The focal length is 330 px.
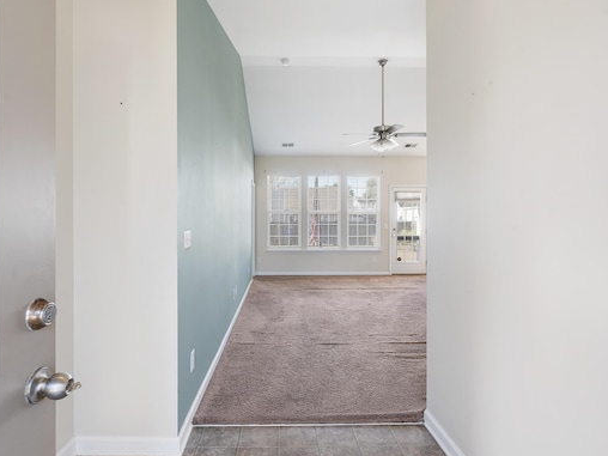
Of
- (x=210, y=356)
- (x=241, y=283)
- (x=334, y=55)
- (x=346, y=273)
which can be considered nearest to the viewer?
(x=210, y=356)

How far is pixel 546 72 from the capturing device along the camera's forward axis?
3.89ft

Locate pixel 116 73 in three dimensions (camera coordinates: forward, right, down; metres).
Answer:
(1.73, -1.00, -0.82)

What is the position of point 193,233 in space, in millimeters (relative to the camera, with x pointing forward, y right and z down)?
(2111, -716, 38)

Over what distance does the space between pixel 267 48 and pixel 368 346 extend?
10.5 ft

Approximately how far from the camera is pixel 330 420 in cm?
210

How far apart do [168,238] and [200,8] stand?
5.42 ft

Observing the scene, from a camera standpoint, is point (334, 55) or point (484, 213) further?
point (334, 55)

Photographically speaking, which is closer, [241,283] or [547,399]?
[547,399]

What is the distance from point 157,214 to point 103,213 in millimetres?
287

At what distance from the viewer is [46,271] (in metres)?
0.72

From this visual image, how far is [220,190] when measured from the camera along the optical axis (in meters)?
3.07

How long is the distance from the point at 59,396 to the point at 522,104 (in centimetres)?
169

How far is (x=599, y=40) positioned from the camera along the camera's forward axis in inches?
39.5

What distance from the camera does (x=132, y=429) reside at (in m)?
1.78

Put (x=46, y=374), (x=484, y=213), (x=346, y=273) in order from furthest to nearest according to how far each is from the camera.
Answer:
(x=346, y=273), (x=484, y=213), (x=46, y=374)

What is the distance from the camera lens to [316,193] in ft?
24.9

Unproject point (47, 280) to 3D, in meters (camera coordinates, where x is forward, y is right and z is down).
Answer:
(0.72, -0.58, 0.12)

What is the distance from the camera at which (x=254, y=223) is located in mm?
7282

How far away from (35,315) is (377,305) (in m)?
4.65

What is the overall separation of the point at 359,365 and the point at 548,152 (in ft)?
7.30

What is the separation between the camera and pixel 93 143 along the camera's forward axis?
1732 mm

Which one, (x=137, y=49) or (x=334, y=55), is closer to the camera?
(x=137, y=49)
